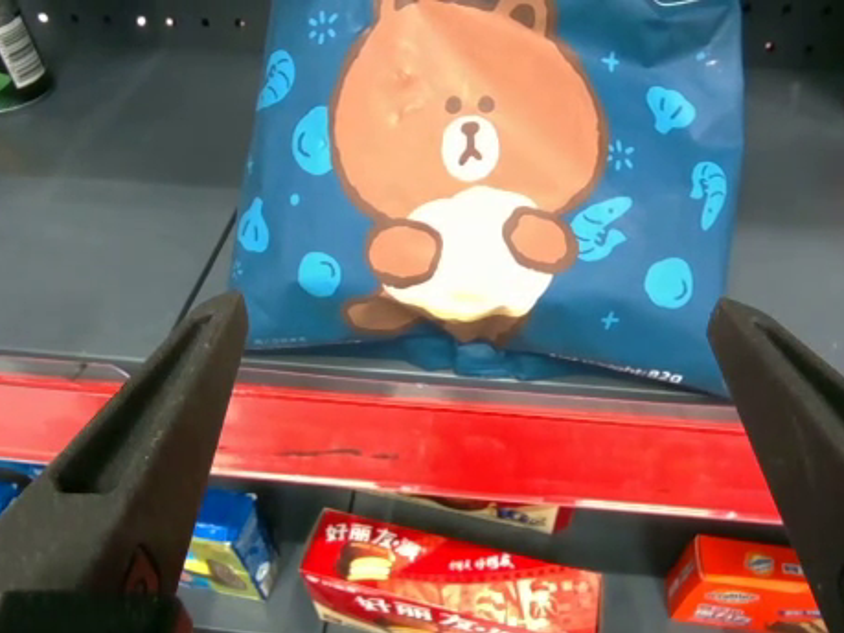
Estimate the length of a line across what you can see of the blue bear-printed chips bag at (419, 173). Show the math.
Actual size ≈ 16.5 cm
Endpoints: (249, 162), (733, 196)
Apparent size = sqrt((733 - 249)^2 + (196 - 162)^2) = 485 px
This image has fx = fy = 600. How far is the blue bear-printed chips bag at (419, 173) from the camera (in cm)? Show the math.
Depth = focal length * actual size / apparent size = 600 * 16.5 / 485 = 20.4 cm
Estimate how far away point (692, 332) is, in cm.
20.1
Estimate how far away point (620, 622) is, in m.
0.57
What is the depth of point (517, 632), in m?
0.47
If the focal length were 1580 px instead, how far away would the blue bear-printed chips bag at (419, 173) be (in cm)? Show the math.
Depth = focal length * actual size / apparent size = 1580 * 16.5 / 485 = 53.8 cm
